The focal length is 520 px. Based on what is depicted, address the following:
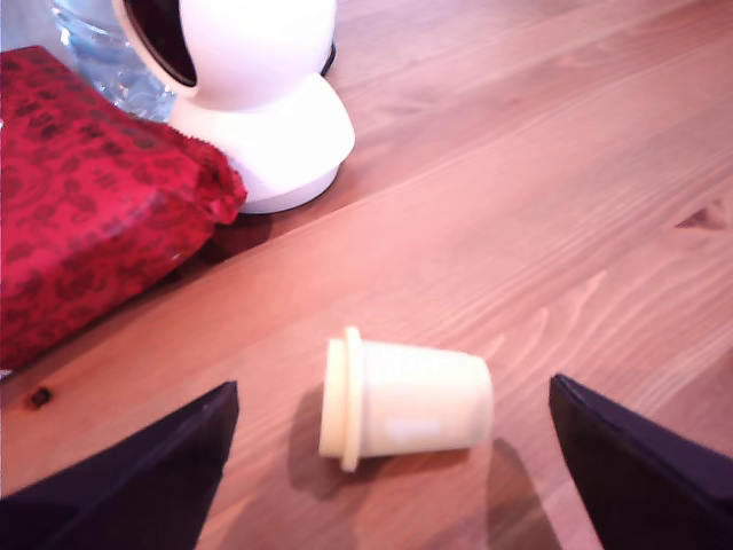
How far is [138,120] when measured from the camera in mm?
211

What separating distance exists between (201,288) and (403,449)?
107 millimetres

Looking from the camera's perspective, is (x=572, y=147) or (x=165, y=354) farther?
(x=572, y=147)

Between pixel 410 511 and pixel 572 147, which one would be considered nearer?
pixel 410 511

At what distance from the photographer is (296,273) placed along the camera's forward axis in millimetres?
201

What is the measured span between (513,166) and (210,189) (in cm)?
13.7

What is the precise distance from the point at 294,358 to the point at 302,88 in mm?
108

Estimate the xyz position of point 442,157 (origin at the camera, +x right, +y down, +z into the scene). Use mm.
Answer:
(35, -59, 250)

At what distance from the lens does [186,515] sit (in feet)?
0.334

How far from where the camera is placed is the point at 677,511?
0.260 ft

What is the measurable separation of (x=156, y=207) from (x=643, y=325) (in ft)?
0.547

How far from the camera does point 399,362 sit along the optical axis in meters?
0.133

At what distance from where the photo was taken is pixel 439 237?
21.0 centimetres

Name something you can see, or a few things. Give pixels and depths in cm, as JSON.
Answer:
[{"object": "red patterned packet", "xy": [92, 195], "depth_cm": 16.8}, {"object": "cream-beige coffee capsule", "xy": [404, 400], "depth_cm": 12.8}]

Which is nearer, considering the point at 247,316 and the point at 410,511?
the point at 410,511

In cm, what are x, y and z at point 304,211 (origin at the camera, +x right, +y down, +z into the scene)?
(-2.9, -3.0, 22.8)

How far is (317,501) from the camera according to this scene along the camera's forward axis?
140 millimetres

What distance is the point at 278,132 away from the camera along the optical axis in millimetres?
205
